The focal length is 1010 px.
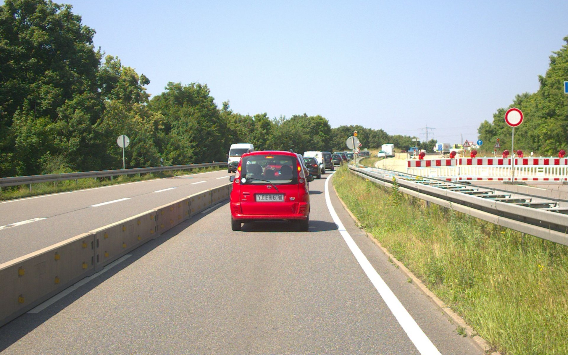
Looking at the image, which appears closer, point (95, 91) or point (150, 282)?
point (150, 282)

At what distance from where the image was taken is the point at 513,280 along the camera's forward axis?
32.1 ft

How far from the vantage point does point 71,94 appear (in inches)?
2524

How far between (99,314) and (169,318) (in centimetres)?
79

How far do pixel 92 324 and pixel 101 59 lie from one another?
59197 mm

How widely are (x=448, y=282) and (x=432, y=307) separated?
92cm

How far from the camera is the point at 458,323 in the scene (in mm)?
9153

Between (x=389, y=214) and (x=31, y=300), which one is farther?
(x=389, y=214)

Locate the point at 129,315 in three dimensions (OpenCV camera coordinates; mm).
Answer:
(-1463, 1350, 9726)

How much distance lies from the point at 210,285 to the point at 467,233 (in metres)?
3.56

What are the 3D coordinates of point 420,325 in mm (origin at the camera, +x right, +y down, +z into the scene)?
(1260, 1375, 9247)

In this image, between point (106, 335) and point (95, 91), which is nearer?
point (106, 335)

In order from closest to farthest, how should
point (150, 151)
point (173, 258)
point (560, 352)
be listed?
point (560, 352) < point (173, 258) < point (150, 151)

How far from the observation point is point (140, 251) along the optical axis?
53.5 feet

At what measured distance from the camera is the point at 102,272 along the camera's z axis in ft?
43.1

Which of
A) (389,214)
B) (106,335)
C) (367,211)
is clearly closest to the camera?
(106,335)

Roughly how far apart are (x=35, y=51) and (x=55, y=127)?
8766 millimetres

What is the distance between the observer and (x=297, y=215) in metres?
20.2

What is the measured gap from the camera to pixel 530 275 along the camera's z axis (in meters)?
9.15

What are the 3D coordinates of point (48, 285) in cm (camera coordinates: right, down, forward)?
(-238, 112, 1031)

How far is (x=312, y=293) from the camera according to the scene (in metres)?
11.4

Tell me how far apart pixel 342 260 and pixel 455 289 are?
14.7 ft

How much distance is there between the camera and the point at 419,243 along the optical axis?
1538cm
